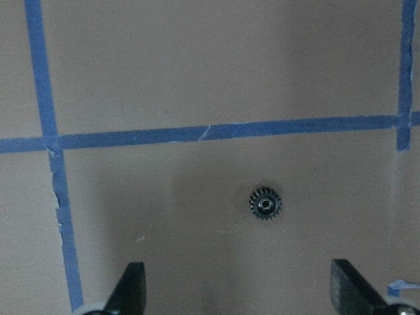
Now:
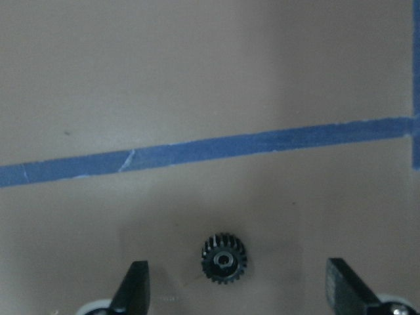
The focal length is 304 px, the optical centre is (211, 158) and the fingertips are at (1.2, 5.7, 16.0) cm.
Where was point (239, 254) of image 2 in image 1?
[277, 200]
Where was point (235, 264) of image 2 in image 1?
[274, 206]
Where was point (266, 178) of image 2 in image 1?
[297, 151]
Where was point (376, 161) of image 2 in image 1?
[372, 144]
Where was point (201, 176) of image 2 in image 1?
[253, 146]
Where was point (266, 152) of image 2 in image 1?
[298, 133]
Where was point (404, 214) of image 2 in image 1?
[389, 183]
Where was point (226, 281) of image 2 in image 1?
[266, 218]
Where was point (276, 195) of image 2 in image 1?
[303, 162]
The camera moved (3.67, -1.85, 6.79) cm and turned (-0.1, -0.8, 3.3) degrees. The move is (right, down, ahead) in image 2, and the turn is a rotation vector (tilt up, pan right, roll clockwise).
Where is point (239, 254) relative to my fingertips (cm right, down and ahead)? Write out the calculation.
In image 1: (277, 200)
Lens distortion: small
Corrected for the turn = (277, 200) rotated by (0.1, 0.8, -3.3) degrees = (284, 196)
Shift in y = 196 - 254 = -58 px
Pixels from centre = 196 - 158 = 38 px
Depth = (focal length · move down - pixels from centre · move ahead) / shift = (304 · (-1.85) - 38 · 6.79) / (-58) = (-562.4 - 258.02) / (-58) = -820.42 / (-58) = 14.1 cm
Right of the camera = (x - centre x) · depth / focal length = (239 - 211) · 14.1 / 304 = 1.3 cm
Down from the camera = (y - centre y) · depth / focal length = (254 - 158) · 14.1 / 304 = 4.5 cm
From the fingertips = (right, down, depth) - fingertips = (1.3, 4.5, 14.1) - (1.2, 5.7, 16.0) = (0.1, -1.2, -1.9) cm
If I closed now, would that point be between the fingertips? maybe
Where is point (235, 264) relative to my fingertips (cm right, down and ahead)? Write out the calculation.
In image 1: (274, 206)
Lens distortion: small
Corrected for the turn = (274, 206) rotated by (0.1, 0.8, -3.3) degrees = (281, 202)
Shift in y = 202 - 264 = -62 px
Pixels from centre = 202 - 158 = 44 px
Depth = (focal length · move down - pixels from centre · move ahead) / shift = (304 · (-1.85) - 44 · 6.79) / (-62) = (-562.4 - 298.76) / (-62) = -861.16 / (-62) = 13.9 cm
Right of the camera = (x - centre x) · depth / focal length = (235 - 211) · 13.9 / 304 = 1.1 cm
Down from the camera = (y - centre y) · depth / focal length = (264 - 158) · 13.9 / 304 = 4.8 cm
From the fingertips = (right, down, depth) - fingertips = (1.1, 4.8, 13.9) - (1.2, 5.7, 16.0) = (-0.1, -0.9, -2.1) cm
If I closed now, would that point be between the fingertips? maybe
